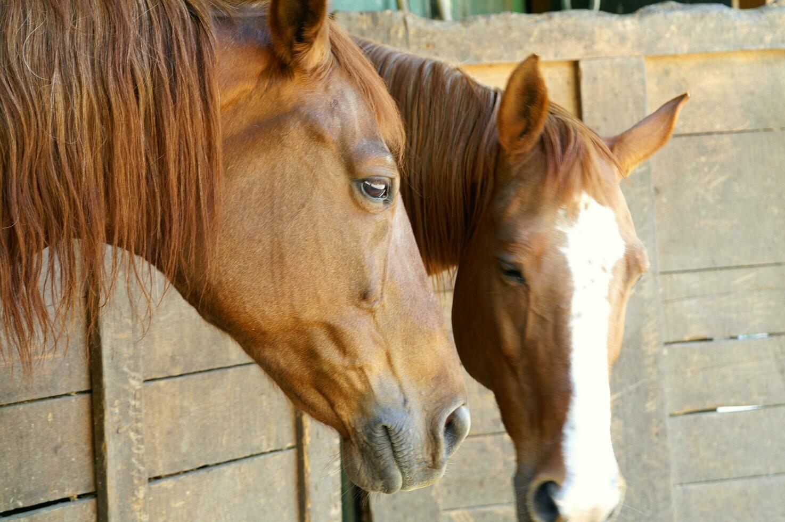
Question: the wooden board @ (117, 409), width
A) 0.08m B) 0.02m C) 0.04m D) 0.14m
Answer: A) 0.08m

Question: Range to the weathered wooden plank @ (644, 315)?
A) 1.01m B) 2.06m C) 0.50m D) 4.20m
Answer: B) 2.06m

